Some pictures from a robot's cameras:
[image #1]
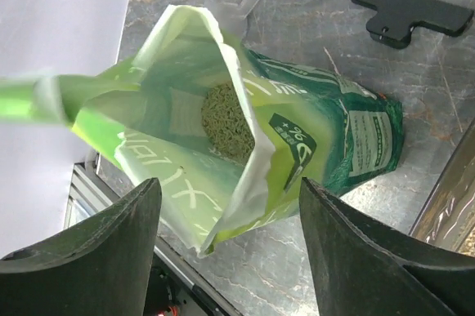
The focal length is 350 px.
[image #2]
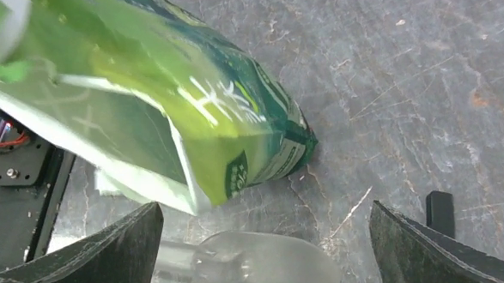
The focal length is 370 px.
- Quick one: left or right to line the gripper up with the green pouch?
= left
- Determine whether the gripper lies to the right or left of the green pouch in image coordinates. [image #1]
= left
